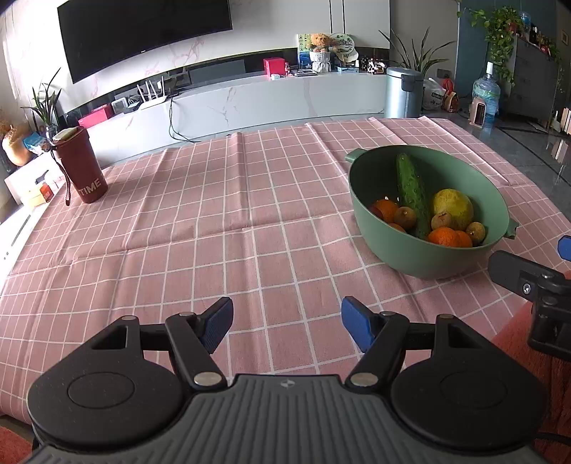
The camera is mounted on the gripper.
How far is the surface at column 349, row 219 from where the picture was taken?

Close to 342 millimetres.

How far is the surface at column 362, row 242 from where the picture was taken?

Close to 311 millimetres.

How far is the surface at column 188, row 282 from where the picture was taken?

Close to 294 millimetres.

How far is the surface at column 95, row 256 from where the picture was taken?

Close to 334 millimetres.

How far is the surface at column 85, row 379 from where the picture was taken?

Close to 48 millimetres.

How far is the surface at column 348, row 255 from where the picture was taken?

Close to 303 millimetres.

